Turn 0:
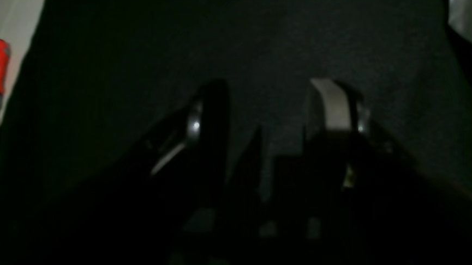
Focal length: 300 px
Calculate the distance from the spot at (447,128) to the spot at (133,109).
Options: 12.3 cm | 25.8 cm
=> 25.8 cm
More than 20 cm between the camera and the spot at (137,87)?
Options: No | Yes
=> Yes
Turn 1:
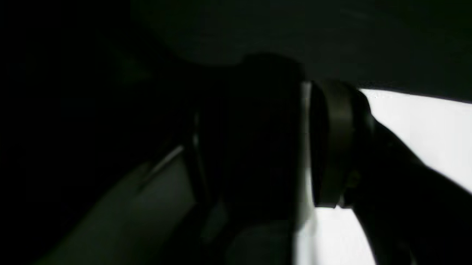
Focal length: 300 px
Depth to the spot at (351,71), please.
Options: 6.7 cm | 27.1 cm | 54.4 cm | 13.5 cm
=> 13.5 cm
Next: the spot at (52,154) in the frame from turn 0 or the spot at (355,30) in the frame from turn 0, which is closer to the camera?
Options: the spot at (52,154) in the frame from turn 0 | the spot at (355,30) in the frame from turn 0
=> the spot at (355,30) in the frame from turn 0
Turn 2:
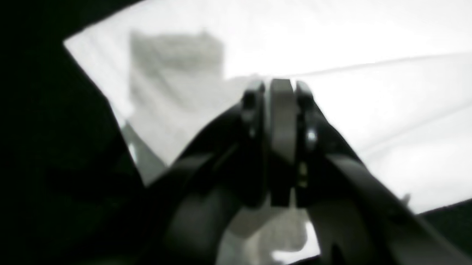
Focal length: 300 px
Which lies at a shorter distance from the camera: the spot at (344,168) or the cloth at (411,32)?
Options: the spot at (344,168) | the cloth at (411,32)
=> the spot at (344,168)
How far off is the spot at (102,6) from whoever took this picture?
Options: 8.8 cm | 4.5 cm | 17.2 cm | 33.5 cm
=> 17.2 cm
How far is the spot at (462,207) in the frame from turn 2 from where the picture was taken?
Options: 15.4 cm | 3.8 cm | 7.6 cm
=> 15.4 cm
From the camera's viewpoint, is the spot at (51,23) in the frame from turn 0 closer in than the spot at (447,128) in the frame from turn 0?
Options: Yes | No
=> No
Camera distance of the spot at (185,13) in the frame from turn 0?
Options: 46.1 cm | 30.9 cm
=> 30.9 cm
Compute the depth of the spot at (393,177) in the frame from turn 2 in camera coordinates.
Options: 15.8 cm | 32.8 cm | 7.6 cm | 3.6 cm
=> 15.8 cm
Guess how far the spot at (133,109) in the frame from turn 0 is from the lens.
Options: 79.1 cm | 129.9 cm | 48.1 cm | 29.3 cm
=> 29.3 cm
